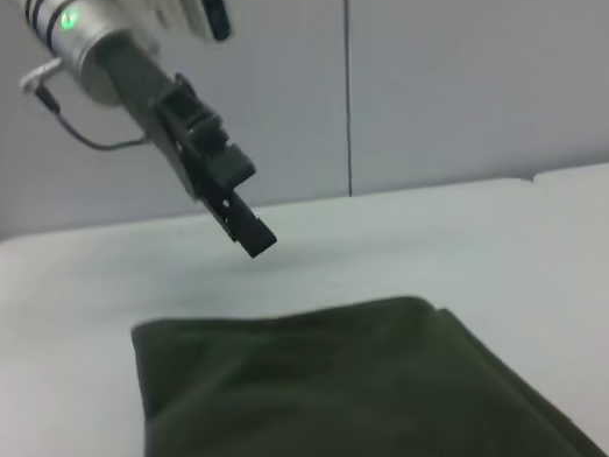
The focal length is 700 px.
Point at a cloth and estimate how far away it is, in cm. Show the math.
Pixel: (367, 416)
Opposite edges: (146, 415), (563, 415)
Span in the image = 563 - 146 = 417 px
Real span ≈ 24.5 cm
Depth = focal length * real span / span in the image = 700 * 24.5 / 417 = 41.1 cm
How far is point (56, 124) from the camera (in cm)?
73.1
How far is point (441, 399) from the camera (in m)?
0.426
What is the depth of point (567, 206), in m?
0.746
